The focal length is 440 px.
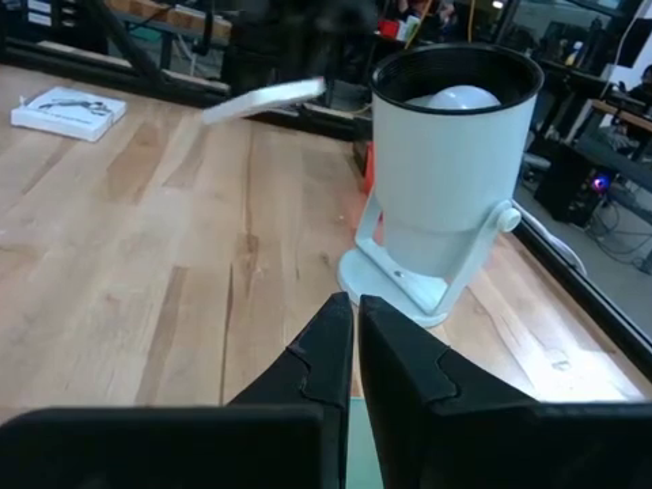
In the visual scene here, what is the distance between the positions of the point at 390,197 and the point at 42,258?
0.25m

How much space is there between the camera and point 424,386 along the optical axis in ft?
0.21

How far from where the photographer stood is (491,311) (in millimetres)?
409

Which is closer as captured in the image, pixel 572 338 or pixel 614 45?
pixel 572 338

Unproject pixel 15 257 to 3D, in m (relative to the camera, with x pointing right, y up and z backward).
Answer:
(-0.215, -0.009, -0.301)

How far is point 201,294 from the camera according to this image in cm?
32.3

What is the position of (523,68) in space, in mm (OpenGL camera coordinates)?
(129, 115, -289)

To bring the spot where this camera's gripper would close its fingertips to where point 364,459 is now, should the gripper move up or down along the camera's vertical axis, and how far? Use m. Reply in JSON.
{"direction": "down", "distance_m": 0.101}

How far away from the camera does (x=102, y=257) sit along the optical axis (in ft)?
1.07

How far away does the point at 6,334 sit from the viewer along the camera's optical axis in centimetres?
24.7

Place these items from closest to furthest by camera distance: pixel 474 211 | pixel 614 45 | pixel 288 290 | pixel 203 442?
pixel 203 442 < pixel 474 211 < pixel 288 290 < pixel 614 45

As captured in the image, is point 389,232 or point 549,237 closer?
point 389,232

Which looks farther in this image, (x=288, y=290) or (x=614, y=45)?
(x=614, y=45)

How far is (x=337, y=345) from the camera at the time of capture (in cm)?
7.7

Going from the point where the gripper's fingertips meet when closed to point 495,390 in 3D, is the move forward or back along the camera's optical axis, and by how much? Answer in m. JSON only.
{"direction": "back", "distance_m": 0.048}

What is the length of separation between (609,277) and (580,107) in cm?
154.0

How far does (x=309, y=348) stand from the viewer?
0.07 metres

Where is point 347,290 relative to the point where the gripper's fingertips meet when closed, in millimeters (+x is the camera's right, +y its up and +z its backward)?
(8, -20, -260)

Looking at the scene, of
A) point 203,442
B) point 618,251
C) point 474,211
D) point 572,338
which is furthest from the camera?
point 618,251

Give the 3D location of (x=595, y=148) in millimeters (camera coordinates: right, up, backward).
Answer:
(2025, 719, -3324)

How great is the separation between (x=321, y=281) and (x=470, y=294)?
6.03 inches

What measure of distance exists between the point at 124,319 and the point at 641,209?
3.76 metres

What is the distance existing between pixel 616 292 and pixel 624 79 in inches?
78.22

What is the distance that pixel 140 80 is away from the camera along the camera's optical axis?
0.66 metres

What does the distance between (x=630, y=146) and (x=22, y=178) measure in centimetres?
393.4

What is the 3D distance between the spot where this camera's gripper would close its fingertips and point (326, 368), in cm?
4.2

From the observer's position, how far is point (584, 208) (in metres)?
3.32
